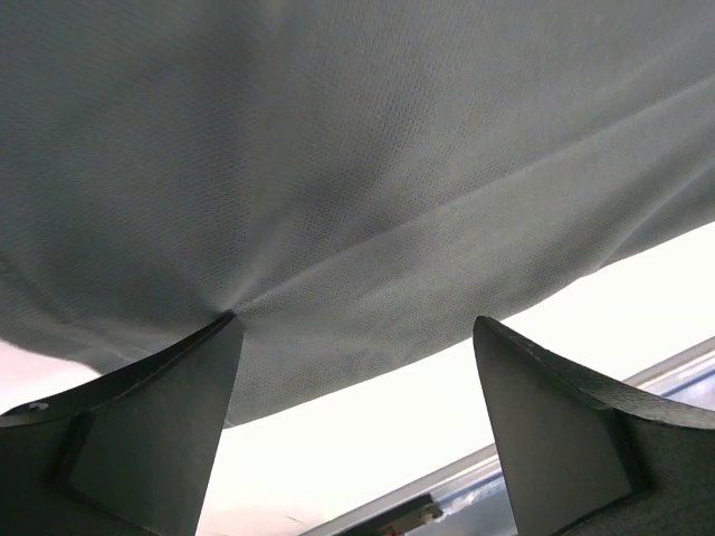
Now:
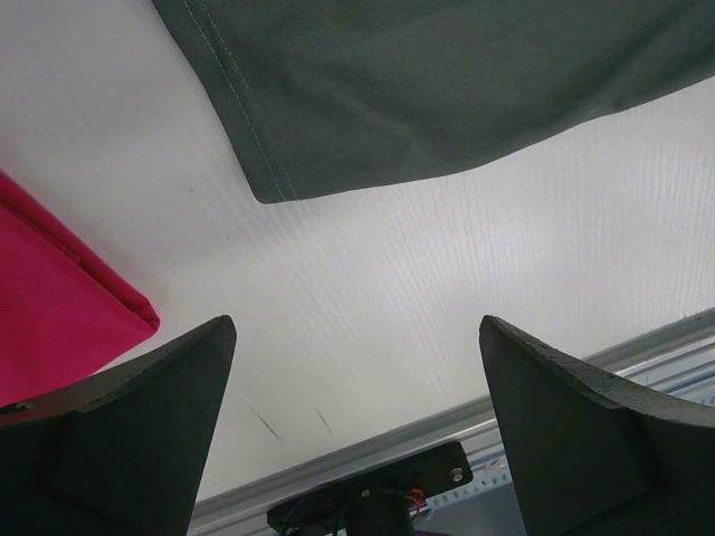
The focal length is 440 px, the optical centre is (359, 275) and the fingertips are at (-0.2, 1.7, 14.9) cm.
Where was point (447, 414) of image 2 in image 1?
[418, 481]
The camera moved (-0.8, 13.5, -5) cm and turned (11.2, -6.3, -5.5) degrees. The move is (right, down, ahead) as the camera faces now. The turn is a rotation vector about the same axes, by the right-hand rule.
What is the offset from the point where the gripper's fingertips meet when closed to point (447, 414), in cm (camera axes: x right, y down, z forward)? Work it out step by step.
In image 1: (418, 481)
Lens distortion: small
Without the rotation = (418, 481) rotated by (-11.2, 6.3, 5.5) degrees = (451, 612)
Shift in y = 612 - 414 = 198 px
Pixels from centre = 612 - 275 = 337 px
Depth = (focal length · move down - pixels from centre · move ahead) / shift = (440 · 13.5 - 337 · (-5)) / 198 = (5940 - (-1685)) / 198 = 7625 / 198 = 38.5 cm
Right of the camera = (x - centre x) · depth / focal length = (447 - 359) · 38.5 / 440 = 7.7 cm
Down from the camera = (y - centre y) · depth / focal length = (414 - 275) · 38.5 / 440 = 12.2 cm
Offset = (right, down, depth) - fingertips = (7.7, 12.2, 38.5) - (-0.2, 1.7, 14.9) = (7.9, 10.5, 23.6) cm
If I closed now, would that point be between the fingertips? no
